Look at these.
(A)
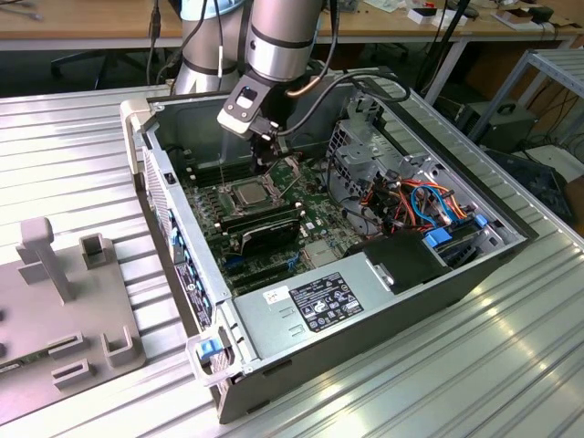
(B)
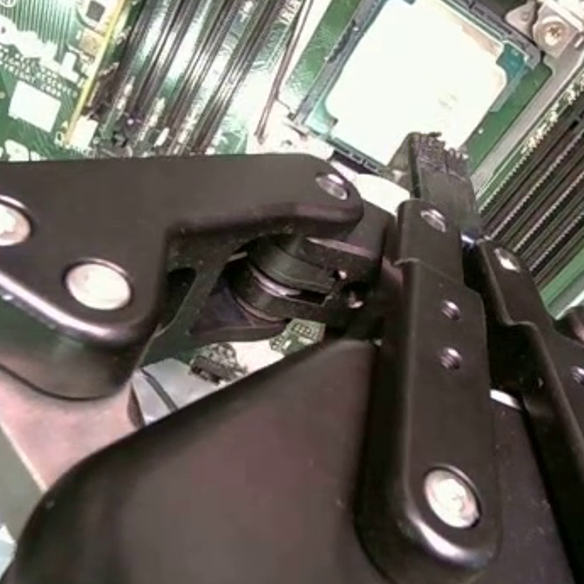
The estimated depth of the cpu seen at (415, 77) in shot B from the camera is 19.4cm.
